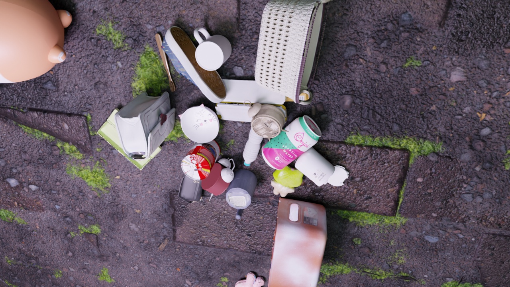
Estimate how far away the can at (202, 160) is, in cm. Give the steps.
Opposite edges: (213, 140), (190, 178)
True size ≈ 13.4 cm
Size in pixels = √((213 − 190)² + (178 − 140)²) = 44 px
Focal length ≈ 370 px
Depth = focal length × true size / size in pixels = 370 × 13.4 / 44 = 112.7 cm
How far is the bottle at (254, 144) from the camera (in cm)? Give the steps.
Opposite edges: (256, 133), (245, 166)
True size ≈ 10.2 cm
Size in pixels = √((256 − 245)² + (166 − 133)²) = 35 px
Depth = focal length × true size / size in pixels = 370 × 10.2 / 35 = 107.8 cm
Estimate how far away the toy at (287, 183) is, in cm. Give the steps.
Opposite edges: (271, 181), (302, 181)
True size ≈ 9.6 cm
Size in pixels = 302 − 271 = 31 px
Depth = focal length × true size / size in pixels = 370 × 9.6 / 31 = 114.6 cm
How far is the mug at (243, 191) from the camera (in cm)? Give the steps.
Opposite edges: (252, 171), (236, 219)
True size ≈ 15.6 cm
Size in pixels = √((252 − 236)² + (219 − 171)²) = 51 px
Depth = focal length × true size / size in pixels = 370 × 15.6 / 51 = 113.2 cm
